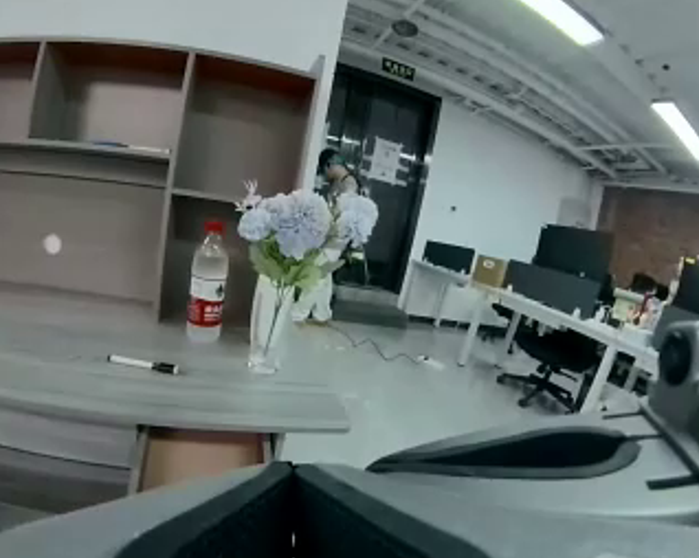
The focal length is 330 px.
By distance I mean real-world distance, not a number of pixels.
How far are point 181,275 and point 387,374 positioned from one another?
1958 millimetres

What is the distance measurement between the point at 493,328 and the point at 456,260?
4.987ft

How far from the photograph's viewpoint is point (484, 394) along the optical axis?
2446 millimetres

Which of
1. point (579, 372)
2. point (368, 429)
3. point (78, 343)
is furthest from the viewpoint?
point (579, 372)

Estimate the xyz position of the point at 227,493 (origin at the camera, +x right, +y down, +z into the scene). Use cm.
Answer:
(-3.2, 5.9, 7.6)

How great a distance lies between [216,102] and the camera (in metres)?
0.67

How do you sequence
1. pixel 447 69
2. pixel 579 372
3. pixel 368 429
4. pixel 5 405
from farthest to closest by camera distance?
1. pixel 447 69
2. pixel 579 372
3. pixel 368 429
4. pixel 5 405

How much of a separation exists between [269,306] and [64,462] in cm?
69.7

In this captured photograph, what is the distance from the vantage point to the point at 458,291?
406.1 cm

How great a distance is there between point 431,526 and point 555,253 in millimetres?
2798

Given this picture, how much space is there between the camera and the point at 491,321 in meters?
4.29

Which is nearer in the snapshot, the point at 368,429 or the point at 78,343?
the point at 78,343

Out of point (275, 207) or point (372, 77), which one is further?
point (372, 77)

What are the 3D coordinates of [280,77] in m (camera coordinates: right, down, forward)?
(-0.133, -0.425, 0.634)

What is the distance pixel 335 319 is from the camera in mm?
3321

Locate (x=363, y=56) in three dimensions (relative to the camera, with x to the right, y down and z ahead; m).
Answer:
(0.203, -2.269, 3.097)

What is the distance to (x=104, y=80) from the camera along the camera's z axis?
572 millimetres

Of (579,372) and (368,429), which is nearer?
(368,429)

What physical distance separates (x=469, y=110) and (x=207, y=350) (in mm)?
4365

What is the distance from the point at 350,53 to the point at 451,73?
3.698 ft

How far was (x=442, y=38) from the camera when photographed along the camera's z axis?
2.56 metres

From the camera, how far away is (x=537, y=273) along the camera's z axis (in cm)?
239.3

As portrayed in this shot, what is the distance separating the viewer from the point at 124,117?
60.9 centimetres
